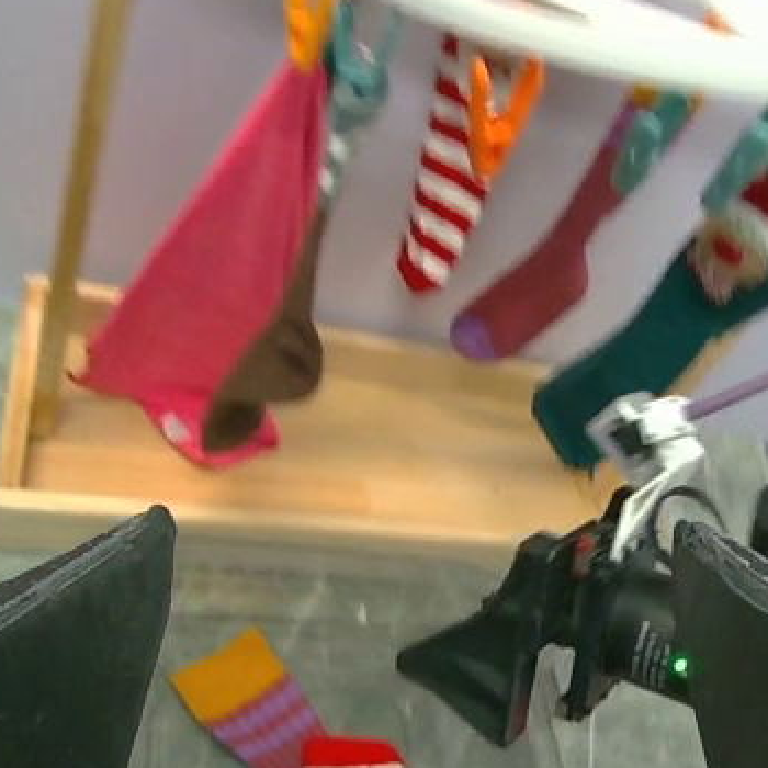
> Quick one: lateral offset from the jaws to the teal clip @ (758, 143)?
Right: 0.145 m.
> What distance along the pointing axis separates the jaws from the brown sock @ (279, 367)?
Approximately 0.274 m.
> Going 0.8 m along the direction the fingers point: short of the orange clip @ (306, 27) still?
No.
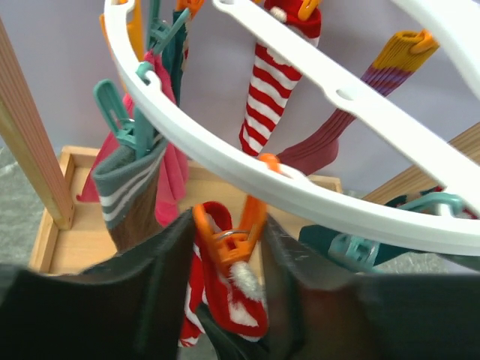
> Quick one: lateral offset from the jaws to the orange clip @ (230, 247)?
Right: 0.002 m.
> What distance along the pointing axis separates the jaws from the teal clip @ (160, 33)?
Approximately 0.174 m.
